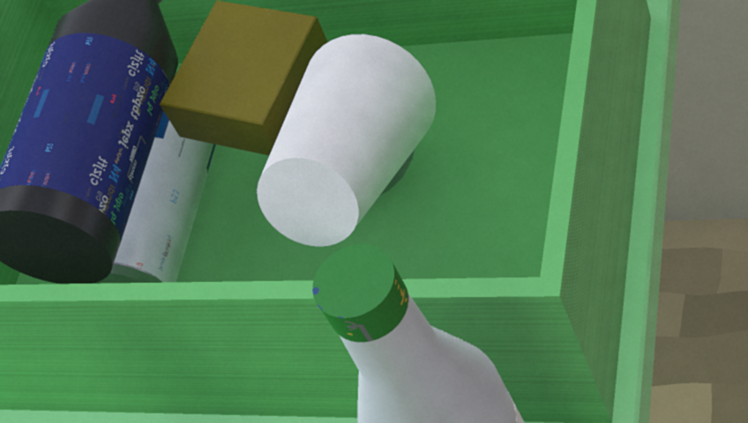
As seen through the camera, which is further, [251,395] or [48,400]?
[48,400]

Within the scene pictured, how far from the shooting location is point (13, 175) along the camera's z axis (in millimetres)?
698

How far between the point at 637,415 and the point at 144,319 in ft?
0.794

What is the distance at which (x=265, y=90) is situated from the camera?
0.741 meters

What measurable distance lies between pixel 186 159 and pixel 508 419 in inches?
12.74

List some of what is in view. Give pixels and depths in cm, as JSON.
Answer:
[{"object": "box", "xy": [242, 76], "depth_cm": 75.0}]

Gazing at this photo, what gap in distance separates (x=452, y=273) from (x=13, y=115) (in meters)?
0.295

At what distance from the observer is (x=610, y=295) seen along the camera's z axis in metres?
0.690

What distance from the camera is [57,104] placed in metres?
0.718

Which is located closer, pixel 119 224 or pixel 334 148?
pixel 334 148

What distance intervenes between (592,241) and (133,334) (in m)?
0.228

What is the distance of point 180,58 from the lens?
36.20 inches

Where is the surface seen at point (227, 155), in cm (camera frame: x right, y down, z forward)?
(-9.0, -3.4, 86.3)

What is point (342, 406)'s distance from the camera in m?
0.722

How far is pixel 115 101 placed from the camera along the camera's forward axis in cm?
72.6

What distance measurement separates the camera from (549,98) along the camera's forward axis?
808 mm

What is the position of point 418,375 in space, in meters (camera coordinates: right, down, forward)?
(0.016, 0.060, 0.517)

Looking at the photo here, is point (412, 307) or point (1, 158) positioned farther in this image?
point (1, 158)
